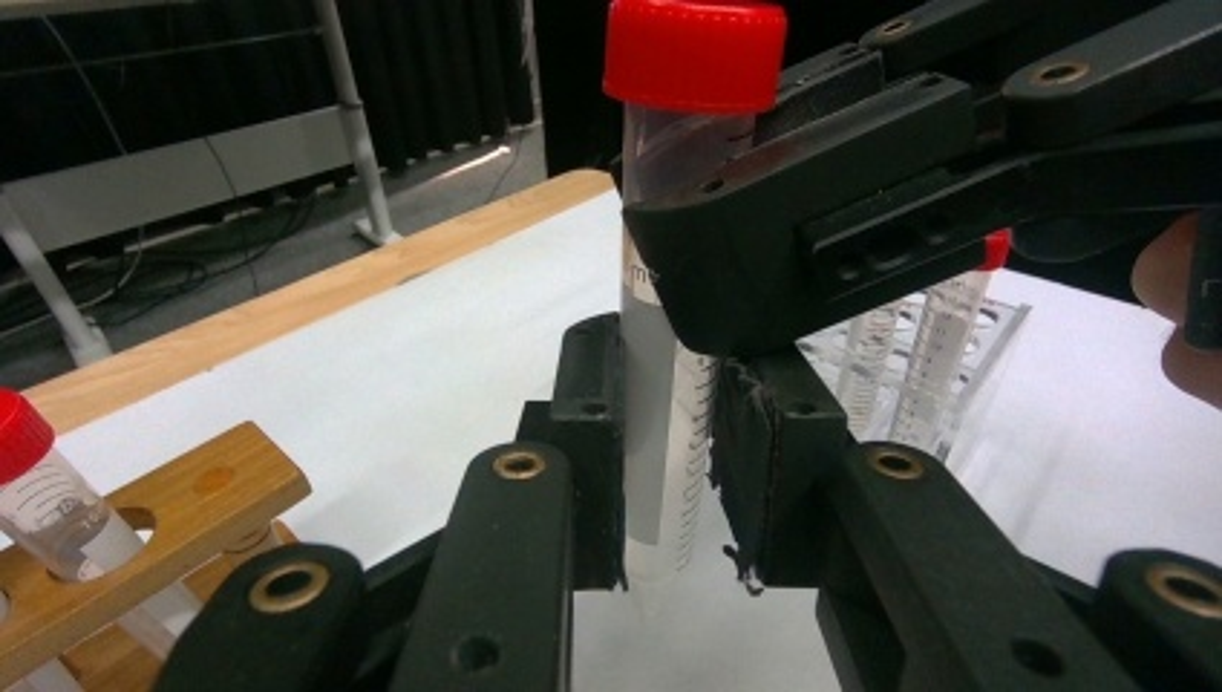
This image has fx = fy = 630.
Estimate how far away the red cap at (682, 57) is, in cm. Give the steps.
Physical size ~ 1.8 cm
Opposite edges: (606, 57), (779, 57)
Size in the image = 779 - 606 = 173 px
Depth = focal length * physical size / size in the image = 630 * 1.8 / 173 = 6.6 cm
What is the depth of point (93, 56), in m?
1.474
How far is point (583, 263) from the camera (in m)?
0.441
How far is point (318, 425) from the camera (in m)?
0.314
